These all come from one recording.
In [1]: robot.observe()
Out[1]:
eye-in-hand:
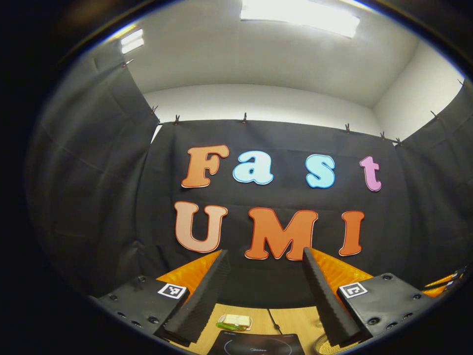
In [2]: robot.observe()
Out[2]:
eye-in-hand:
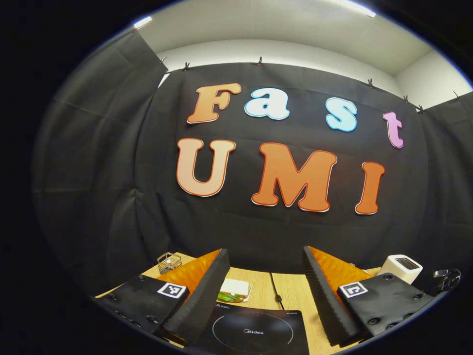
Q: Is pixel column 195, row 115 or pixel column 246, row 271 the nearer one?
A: pixel column 246, row 271
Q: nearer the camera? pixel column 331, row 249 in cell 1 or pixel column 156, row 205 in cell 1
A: pixel column 331, row 249 in cell 1
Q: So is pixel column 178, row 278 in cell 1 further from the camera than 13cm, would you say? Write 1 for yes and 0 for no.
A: 0
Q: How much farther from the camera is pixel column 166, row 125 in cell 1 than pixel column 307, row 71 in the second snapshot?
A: 48.0cm
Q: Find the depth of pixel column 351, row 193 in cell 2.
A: 54.8cm
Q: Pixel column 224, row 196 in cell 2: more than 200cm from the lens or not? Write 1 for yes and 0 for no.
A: 0
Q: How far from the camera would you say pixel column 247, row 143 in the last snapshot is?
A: 66.6cm
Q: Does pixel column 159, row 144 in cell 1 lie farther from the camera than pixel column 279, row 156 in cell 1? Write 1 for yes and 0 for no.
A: 1
